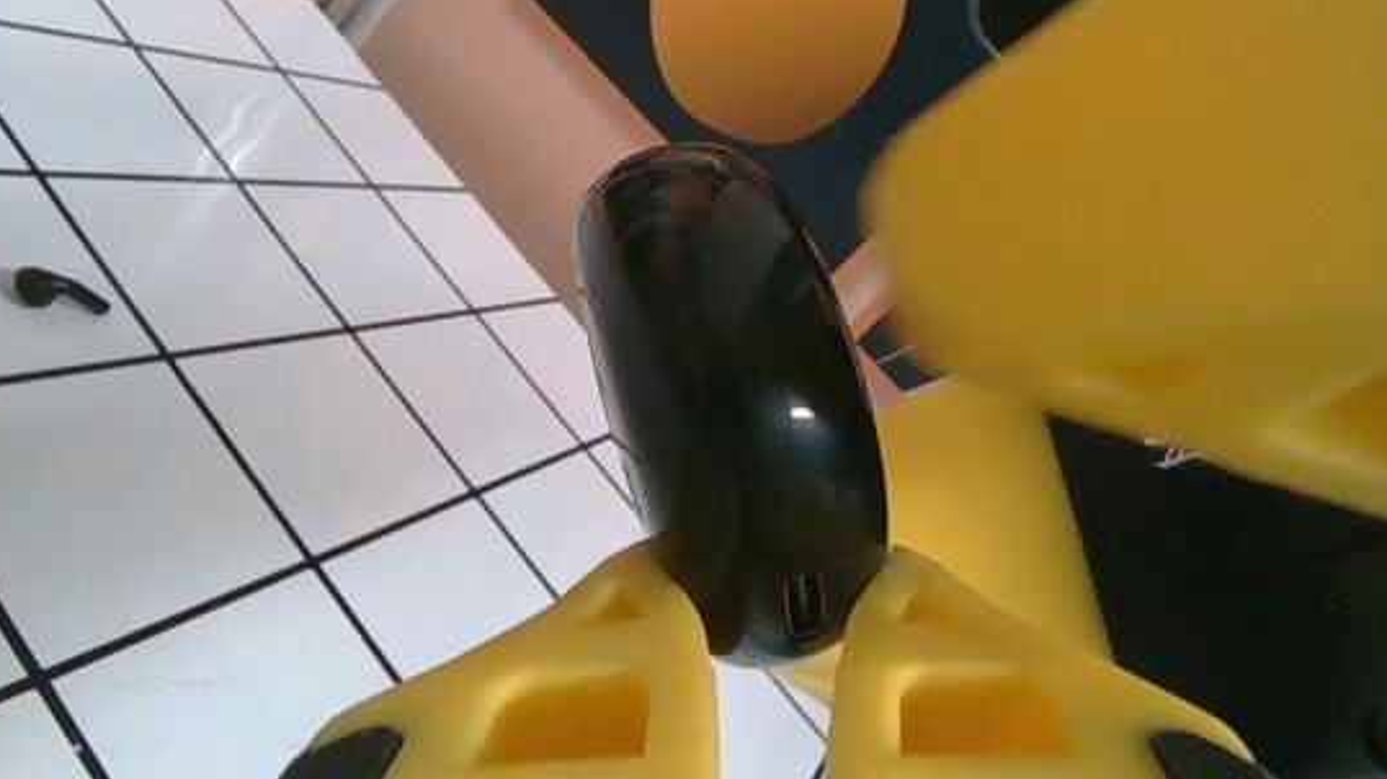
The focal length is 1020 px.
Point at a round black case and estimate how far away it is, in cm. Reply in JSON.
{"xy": [728, 395], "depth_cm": 7.6}
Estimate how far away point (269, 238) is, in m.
0.492
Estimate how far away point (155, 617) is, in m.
0.310
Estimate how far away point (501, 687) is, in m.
0.068
